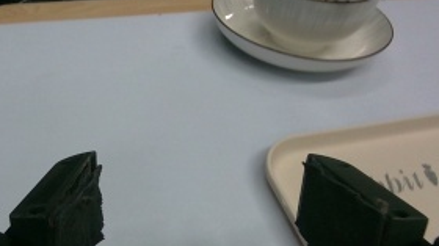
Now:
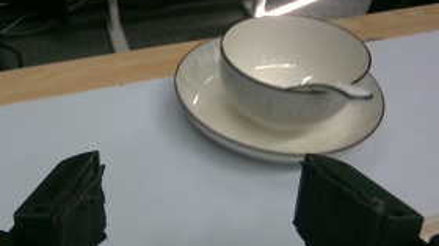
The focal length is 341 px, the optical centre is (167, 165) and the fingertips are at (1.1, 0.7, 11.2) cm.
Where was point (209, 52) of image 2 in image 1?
out of view
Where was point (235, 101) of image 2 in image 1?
[266, 21]
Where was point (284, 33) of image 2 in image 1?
out of view
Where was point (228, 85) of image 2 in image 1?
[261, 2]
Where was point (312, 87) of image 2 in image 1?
out of view
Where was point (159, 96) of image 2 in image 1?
[194, 24]
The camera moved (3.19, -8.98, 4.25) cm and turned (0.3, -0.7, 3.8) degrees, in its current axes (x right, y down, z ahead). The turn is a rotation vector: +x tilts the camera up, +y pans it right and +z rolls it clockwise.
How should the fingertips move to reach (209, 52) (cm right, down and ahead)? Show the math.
Same point in image 1: out of view, so can't triangulate
Depth ≈ 34.4 cm
Right of the camera = (x - centre x) × depth / focal length = (209 - 167) × 34.4 / 341 = 4.2 cm
Down from the camera = (y - centre y) × depth / focal length = (52 - 165) × 34.4 / 341 = -11.4 cm
From the fingertips = (right, down, depth) - fingertips = (4.2, -11.4, 34.4) - (1.1, 0.7, 11.2) = (3.1, -12.1, 23.2) cm
Would closing now pinch that exact spot? no
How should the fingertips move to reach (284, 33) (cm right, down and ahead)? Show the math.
Same point in image 1: out of view, so can't triangulate
Depth ≈ 30.6 cm
Right of the camera = (x - centre x) × depth / focal length = (284 - 167) × 30.6 / 341 = 10.5 cm
Down from the camera = (y - centre y) × depth / focal length = (33 - 165) × 30.6 / 341 = -11.8 cm
From the fingertips = (right, down, depth) - fingertips = (10.5, -11.8, 30.6) - (1.1, 0.7, 11.2) = (9.4, -12.5, 19.4) cm
Would closing now pinch that exact spot? no
